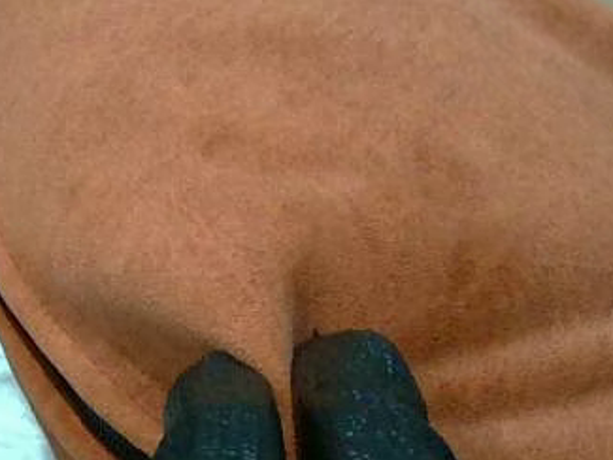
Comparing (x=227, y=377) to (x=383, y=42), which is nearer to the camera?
(x=227, y=377)

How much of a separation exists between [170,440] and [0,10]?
0.14 m

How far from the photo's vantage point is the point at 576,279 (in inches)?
4.93

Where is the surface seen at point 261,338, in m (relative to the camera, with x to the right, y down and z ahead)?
(-0.005, 0.013, 0.089)

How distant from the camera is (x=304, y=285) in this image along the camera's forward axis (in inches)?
4.08

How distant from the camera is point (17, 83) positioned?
0.480ft

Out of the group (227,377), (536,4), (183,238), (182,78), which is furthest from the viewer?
(536,4)

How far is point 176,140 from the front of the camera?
11.8 centimetres

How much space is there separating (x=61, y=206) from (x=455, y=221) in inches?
2.37

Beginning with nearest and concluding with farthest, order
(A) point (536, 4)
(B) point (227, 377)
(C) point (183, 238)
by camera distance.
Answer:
(B) point (227, 377)
(C) point (183, 238)
(A) point (536, 4)

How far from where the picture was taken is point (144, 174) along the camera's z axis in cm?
11.3

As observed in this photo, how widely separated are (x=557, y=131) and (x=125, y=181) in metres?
0.08

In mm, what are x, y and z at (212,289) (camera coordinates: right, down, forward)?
(-12, 8, 96)

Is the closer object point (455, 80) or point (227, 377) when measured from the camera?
point (227, 377)

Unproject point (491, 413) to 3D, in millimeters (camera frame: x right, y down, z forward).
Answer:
(27, 27, 112)

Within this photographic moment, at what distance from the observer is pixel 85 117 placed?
0.13 metres

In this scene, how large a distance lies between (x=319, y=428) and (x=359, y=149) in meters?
0.06

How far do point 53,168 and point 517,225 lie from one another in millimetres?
74

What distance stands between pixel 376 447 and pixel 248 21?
0.10m

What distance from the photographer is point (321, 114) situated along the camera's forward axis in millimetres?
125

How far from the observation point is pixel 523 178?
0.13m

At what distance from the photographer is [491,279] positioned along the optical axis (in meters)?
0.12

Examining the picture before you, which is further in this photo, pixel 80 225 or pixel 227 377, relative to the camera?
pixel 80 225
